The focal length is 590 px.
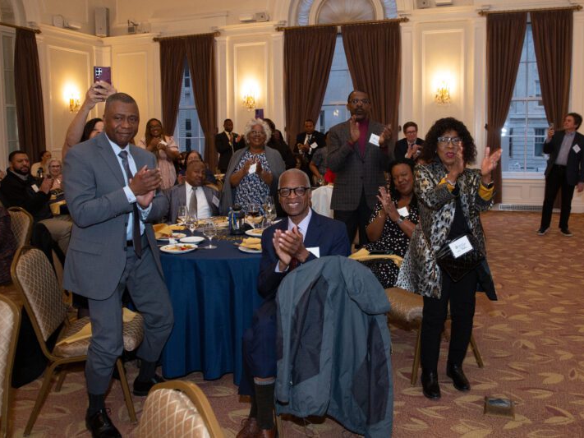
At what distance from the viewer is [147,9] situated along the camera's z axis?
43.4 feet

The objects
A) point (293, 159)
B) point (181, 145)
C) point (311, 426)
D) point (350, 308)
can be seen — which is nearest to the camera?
point (350, 308)

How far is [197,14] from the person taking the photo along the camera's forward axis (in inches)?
501

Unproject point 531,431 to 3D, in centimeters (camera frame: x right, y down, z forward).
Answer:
(123, 109, 308)

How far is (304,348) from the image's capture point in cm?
246

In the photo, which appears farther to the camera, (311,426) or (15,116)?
(15,116)

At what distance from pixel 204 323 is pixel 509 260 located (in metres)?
4.73

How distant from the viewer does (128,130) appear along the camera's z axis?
9.39 feet

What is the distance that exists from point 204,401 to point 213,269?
227cm

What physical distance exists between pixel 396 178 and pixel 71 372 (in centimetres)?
256

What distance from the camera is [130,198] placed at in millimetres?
2721

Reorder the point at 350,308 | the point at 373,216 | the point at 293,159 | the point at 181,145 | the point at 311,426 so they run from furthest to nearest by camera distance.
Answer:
the point at 181,145 > the point at 293,159 > the point at 373,216 > the point at 311,426 > the point at 350,308

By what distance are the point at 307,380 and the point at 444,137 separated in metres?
1.60

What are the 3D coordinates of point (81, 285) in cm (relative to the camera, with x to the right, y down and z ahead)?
(-98, 31, 276)

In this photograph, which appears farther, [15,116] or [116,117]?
[15,116]

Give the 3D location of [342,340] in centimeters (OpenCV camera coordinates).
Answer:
(21, 52, 253)

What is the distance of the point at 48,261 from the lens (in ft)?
10.4

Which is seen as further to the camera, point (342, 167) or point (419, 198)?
point (342, 167)

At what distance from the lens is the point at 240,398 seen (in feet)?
11.2

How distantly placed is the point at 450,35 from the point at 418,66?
80 centimetres

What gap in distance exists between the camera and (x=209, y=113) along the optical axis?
1285 cm

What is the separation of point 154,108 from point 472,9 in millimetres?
6975

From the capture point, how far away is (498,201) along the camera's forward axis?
1163 centimetres
